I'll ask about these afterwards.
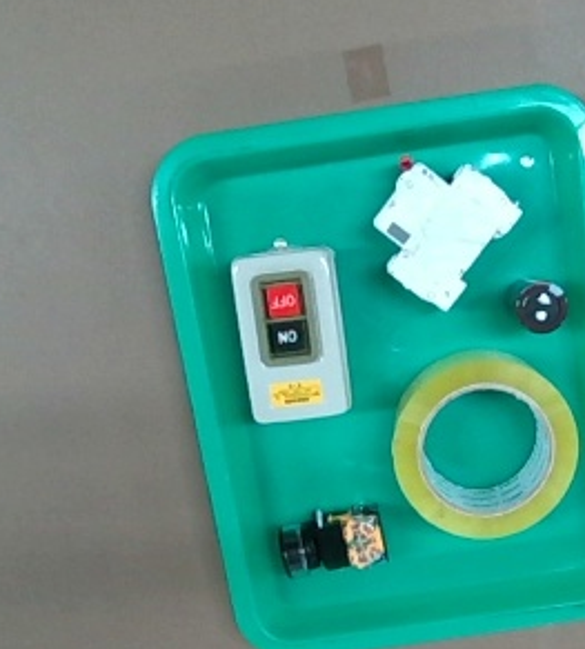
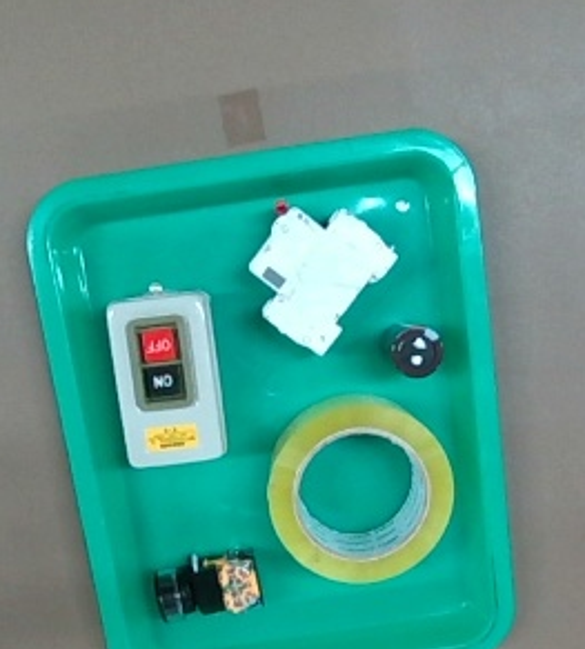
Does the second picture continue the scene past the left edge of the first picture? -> no
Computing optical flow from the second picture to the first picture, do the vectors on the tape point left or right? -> right
